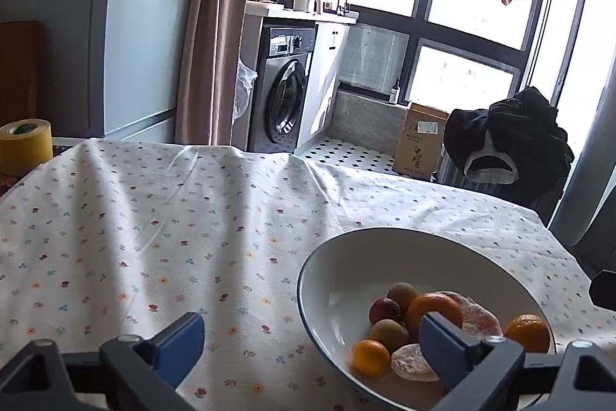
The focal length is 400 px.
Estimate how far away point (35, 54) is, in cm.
78.1
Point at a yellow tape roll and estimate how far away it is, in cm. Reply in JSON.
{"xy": [23, 147], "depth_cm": 39.1}
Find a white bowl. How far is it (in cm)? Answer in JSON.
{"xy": [426, 252], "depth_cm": 36.0}
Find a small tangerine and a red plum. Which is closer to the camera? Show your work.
Small tangerine: pixel (371, 358), depth: about 24.8 cm
Red plum: pixel (386, 309), depth: about 28.9 cm
Depths: 24.8 < 28.9
Closer: small tangerine
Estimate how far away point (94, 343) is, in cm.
23.4
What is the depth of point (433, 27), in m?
2.48
